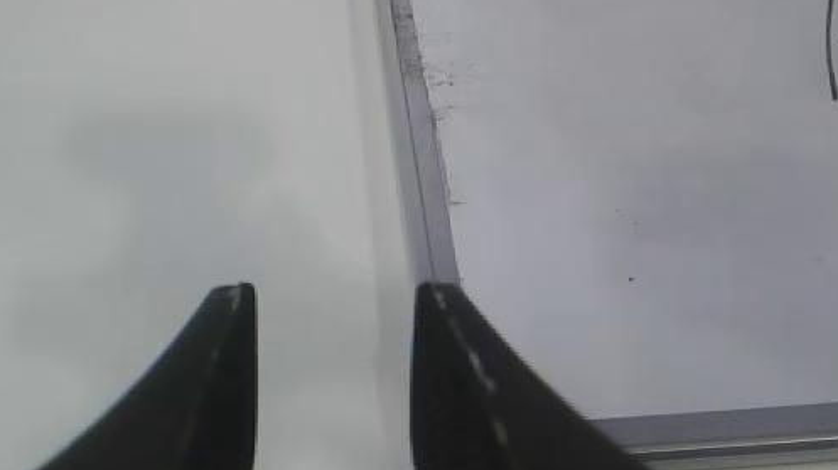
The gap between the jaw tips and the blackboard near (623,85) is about 309 mm.
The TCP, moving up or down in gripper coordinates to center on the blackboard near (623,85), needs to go 46 mm down.
